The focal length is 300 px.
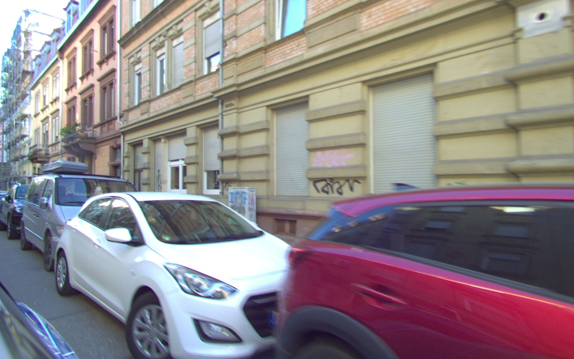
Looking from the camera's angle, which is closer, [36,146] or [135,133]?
[135,133]

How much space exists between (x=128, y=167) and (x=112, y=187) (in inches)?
294

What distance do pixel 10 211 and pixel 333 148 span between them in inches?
385

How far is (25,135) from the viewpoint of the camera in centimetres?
3216

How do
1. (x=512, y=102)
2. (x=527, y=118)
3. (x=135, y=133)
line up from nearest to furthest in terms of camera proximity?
(x=527, y=118) → (x=512, y=102) → (x=135, y=133)

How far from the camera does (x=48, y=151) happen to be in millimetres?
25020

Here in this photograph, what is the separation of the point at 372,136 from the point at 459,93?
1752mm

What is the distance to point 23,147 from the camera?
3142cm

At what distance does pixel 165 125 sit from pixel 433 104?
988cm

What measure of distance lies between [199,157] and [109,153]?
8.19 meters

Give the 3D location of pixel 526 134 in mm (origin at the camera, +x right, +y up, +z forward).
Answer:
(3495, 641, 4436)

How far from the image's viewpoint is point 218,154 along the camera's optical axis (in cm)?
936

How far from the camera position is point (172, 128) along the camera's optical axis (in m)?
11.5

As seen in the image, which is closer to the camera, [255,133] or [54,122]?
[255,133]

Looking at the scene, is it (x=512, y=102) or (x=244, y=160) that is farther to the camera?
(x=244, y=160)

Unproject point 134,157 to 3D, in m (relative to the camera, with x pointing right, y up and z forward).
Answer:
(-7.38, 1.02, 14.48)

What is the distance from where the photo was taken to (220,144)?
10.0m

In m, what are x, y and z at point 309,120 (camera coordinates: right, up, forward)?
(0.53, 1.33, 7.04)

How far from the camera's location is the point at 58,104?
76.5 ft

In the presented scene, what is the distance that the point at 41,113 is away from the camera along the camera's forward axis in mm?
27179

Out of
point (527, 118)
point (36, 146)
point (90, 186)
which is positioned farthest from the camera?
point (36, 146)

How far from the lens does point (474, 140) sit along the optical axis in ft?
16.1

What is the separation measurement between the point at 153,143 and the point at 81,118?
32.7 ft
